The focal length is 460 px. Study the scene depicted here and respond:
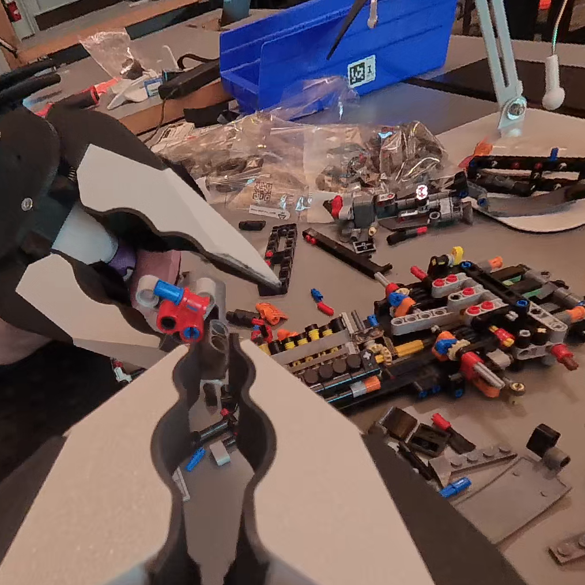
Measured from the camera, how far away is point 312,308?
362 mm

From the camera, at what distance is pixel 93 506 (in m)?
0.067

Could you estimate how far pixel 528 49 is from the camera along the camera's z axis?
2.541 ft

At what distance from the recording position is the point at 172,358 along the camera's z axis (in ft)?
0.379

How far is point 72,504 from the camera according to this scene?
6.7cm

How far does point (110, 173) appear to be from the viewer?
0.645 feet

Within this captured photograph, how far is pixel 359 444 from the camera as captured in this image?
0.301 ft

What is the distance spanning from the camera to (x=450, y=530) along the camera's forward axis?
7.4 cm

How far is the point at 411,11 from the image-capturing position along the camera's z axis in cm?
72.7
